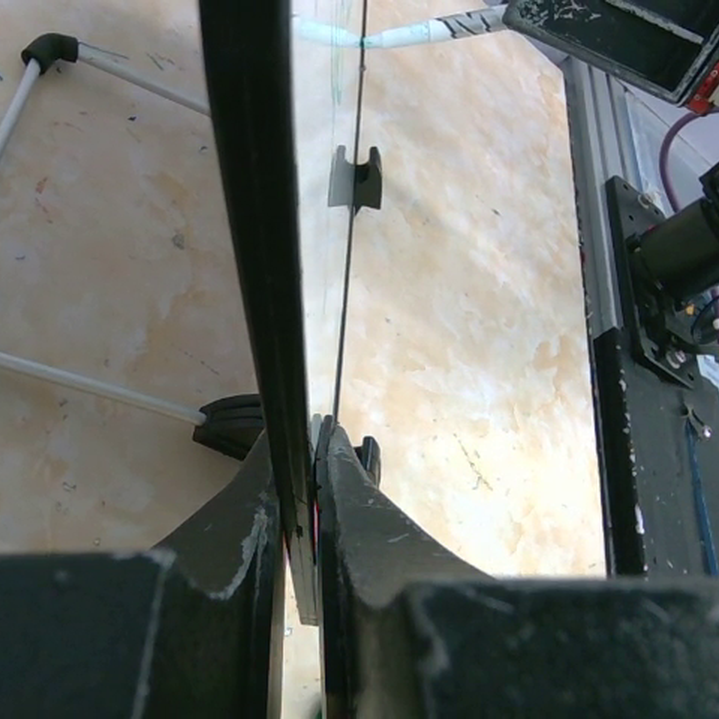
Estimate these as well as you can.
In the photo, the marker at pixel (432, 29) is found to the right of the gripper.
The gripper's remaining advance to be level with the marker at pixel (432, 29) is 21 cm.
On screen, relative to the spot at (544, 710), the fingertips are higher.
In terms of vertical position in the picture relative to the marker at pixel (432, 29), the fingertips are further down.
